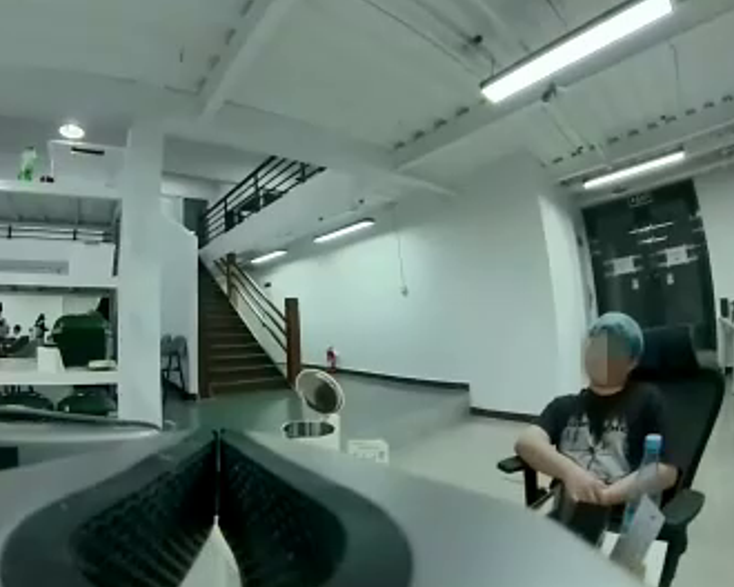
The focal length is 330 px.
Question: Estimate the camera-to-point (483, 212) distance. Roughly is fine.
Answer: Roughly 4.2 meters

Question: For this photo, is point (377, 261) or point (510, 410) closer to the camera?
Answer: Point (510, 410)

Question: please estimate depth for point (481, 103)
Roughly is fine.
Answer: Roughly 2.7 meters

